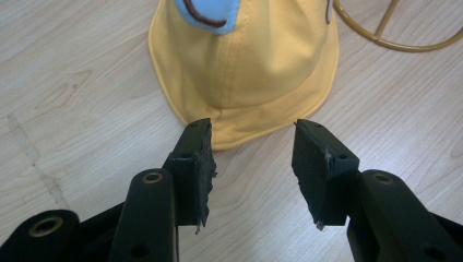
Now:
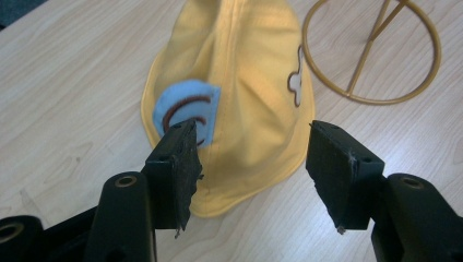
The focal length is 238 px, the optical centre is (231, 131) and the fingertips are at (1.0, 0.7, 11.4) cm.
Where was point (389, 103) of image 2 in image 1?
[421, 50]
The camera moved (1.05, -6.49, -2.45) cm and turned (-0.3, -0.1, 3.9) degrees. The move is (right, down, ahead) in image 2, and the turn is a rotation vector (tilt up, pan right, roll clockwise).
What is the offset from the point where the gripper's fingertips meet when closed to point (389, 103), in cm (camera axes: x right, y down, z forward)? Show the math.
In image 1: (421, 50)
Lens distortion: small
Corrected for the turn = (421, 50) rotated by (0.3, 0.1, -3.9) degrees = (416, 36)
Disparity in y = 36 - 103 = -67 px
Pixels from centre = 36 - 131 = -95 px
Depth = (focal length * move down - pixels from centre * move ahead) / disparity = (238 * (-6.49) - (-95) * (-2.45)) / (-67) = (-1544.62 - 232.75) / (-67) = -1777.37 / (-67) = 26.5 cm
Right of the camera ~ 17.8 cm
Down from the camera ~ -3.2 cm
Offset = (right, down, depth) - fingertips = (17.8, -3.2, 26.5) - (1.0, 0.7, 11.4) = (16.8, -3.9, 15.1) cm
Is that point where the fingertips would close? no
